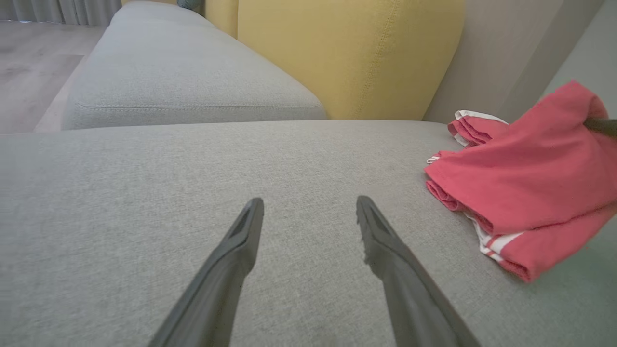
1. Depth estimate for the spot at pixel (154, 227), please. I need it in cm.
16.2
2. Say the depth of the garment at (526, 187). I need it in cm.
22.6
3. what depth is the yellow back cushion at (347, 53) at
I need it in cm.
60.2
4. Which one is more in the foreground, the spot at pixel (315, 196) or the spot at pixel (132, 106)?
spot at pixel (315, 196)
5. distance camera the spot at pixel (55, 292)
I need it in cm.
11.8
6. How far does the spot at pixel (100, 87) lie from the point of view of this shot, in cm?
41.5
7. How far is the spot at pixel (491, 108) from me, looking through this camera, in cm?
61.3
